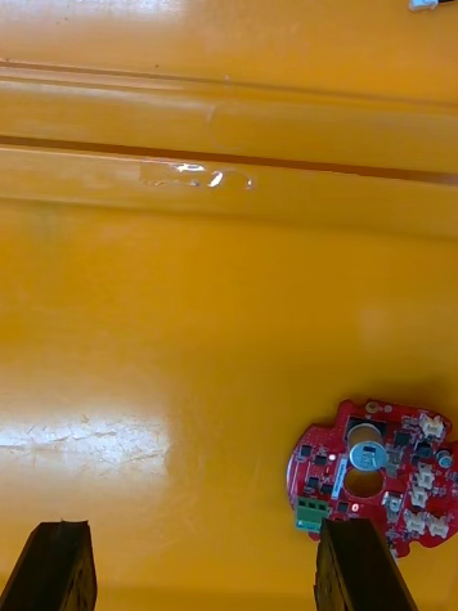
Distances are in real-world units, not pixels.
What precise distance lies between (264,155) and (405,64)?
9.1 centimetres

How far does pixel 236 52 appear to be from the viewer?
0.183 metres

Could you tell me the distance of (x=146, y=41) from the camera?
0.594 feet

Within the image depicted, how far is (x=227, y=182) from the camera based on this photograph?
0.452 ft

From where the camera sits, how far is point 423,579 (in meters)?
0.288

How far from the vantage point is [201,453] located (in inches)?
9.82

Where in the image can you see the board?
(384,472)

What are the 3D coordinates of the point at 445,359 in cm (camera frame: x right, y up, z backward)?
(9.9, -2.5, -23.4)

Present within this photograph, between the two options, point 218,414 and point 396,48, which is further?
point 218,414

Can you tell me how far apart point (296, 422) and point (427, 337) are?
2.83 inches

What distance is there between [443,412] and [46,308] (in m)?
0.190

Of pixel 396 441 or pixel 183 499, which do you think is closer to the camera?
pixel 396 441

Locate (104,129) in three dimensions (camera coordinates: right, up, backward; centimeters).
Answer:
(-3.3, 4.6, -13.0)

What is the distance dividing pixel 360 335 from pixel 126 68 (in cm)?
14.6

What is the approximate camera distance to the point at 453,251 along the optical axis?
0.215 metres

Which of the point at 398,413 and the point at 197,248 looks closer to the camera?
the point at 197,248

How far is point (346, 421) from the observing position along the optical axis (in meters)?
0.237

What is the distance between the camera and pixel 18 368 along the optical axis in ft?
0.751
